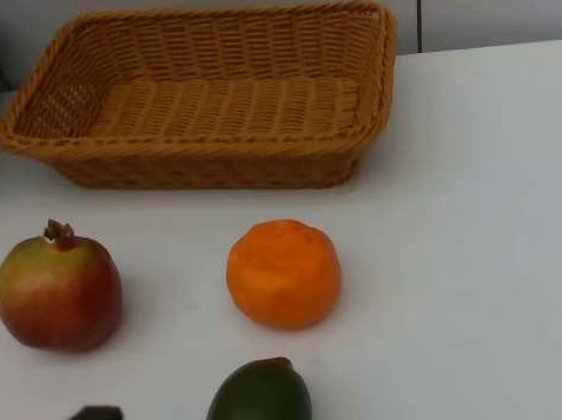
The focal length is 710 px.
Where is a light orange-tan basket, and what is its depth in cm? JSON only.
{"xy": [250, 95], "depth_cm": 65.0}
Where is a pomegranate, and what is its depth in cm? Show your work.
Position in the image: (58, 280)
Opposite edges: (58, 224), (58, 351)
Apparent span = 351 - 224 = 127 px
Actual span ~ 8.0 cm
Depth = focal length * actual span / apparent span = 710 * 8.0 / 127 = 44.7 cm
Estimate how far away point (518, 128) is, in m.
0.580
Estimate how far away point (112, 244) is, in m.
0.540
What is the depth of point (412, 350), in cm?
44.6
